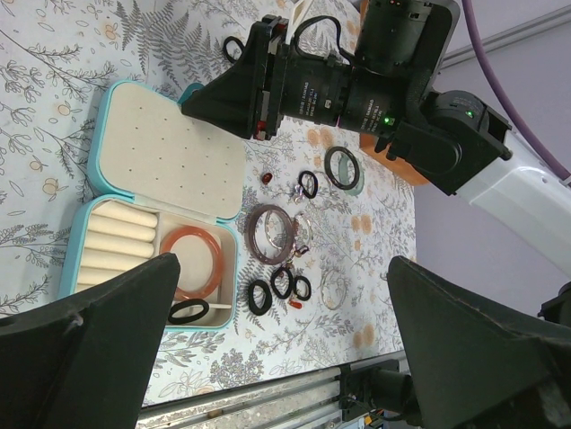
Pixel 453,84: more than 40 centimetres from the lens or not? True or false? True.
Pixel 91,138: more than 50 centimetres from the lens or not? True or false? False.
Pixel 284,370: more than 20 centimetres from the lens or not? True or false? True.
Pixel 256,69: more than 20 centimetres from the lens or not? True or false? True.
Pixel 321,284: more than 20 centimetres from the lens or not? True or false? True.
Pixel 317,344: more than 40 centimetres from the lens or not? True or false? True.
